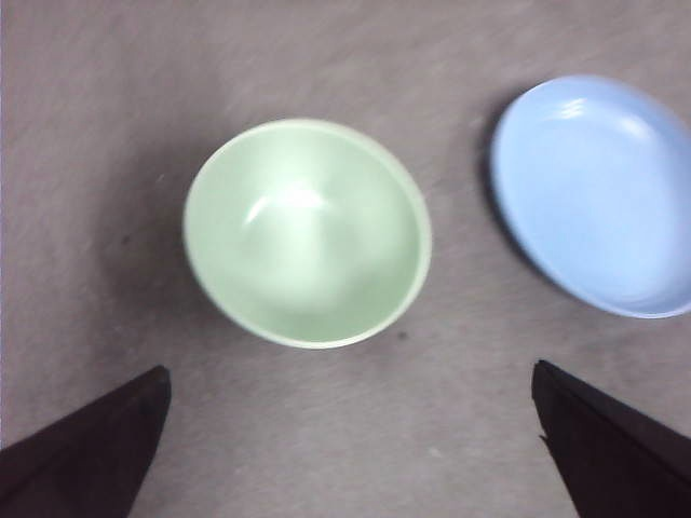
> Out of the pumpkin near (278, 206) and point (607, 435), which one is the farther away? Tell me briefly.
No pumpkin in view, so I can't say.
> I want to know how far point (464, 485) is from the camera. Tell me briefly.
Depth: 11.9 in.
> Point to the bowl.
(309, 231)
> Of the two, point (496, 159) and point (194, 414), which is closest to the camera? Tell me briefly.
Point (194, 414) is nearer the lens.
